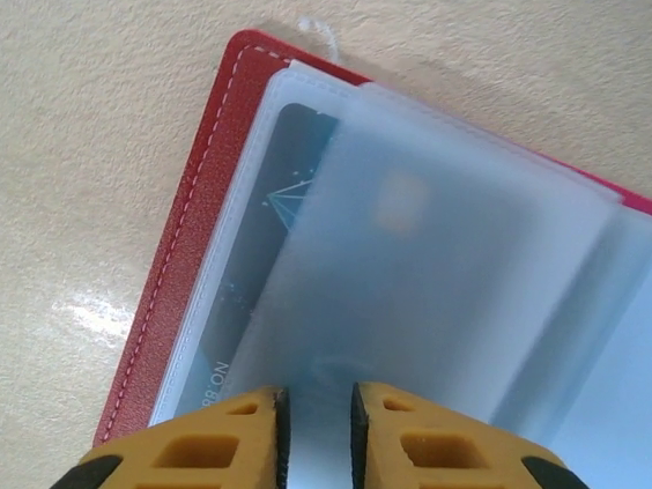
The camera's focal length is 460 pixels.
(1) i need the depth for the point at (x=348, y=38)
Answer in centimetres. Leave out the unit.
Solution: 9.4
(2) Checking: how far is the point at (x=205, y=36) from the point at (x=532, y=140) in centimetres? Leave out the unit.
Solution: 7.2
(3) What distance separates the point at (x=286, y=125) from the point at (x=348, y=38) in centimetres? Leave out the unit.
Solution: 2.3
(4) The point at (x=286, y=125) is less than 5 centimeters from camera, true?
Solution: no
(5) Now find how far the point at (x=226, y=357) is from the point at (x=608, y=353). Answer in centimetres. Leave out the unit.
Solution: 8.6
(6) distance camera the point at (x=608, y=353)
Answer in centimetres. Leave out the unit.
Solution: 10.3
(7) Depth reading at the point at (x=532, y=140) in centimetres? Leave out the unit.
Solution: 9.6
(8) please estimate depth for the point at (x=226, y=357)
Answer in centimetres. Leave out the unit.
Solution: 10.2
